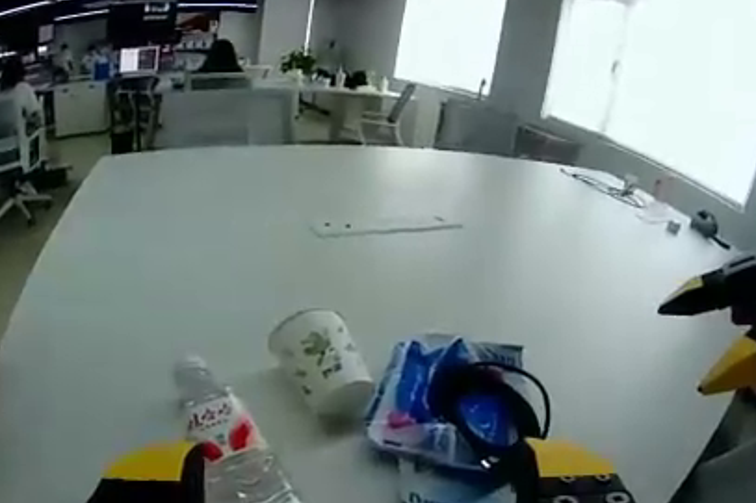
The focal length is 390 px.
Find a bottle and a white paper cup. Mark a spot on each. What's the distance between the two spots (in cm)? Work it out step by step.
Bottle: pixel (251, 498), depth ≈ 20.4 cm
White paper cup: pixel (314, 349), depth ≈ 30.3 cm
Offset across the image ≈ 8.3 cm
Depth offset = 30.3 - 20.4 = 9.9 cm
Straight-line distance = √(offset across the image² + depth offset²) = √(8.3² + 9.9²) = 12.9 cm
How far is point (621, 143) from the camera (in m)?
2.141
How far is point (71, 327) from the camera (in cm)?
34.0
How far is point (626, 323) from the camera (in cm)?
50.0
